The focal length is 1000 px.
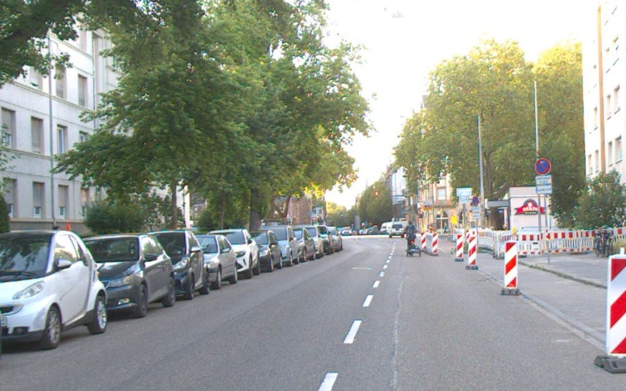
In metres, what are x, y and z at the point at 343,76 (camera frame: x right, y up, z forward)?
(2.00, 7.41, 65.54)

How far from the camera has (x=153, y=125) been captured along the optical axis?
39.3 m

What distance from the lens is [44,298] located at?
13723 millimetres

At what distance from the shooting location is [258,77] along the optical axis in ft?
170

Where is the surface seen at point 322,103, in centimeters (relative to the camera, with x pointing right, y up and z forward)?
(64, 571, 6601)

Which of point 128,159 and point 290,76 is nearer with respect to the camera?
point 128,159

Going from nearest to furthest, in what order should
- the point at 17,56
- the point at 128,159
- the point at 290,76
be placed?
the point at 17,56
the point at 128,159
the point at 290,76

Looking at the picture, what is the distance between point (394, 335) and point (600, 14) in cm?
5454

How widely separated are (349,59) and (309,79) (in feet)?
22.2

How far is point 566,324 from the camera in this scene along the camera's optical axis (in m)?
15.7

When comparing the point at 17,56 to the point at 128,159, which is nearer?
the point at 17,56

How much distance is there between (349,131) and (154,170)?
27.1 m

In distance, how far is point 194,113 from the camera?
40.2 m

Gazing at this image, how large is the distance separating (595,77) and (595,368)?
5980 centimetres

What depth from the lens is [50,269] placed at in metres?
14.1

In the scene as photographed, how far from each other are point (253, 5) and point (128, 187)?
1857cm

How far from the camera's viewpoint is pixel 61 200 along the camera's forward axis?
5403cm

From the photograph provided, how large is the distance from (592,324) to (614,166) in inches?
1774

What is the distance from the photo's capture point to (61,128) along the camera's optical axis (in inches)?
2142

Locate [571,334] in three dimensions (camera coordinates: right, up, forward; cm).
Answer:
(373, -191, 1414)

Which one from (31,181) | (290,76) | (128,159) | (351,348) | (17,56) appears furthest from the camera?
(290,76)

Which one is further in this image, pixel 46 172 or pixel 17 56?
pixel 46 172

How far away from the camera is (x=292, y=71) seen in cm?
6262
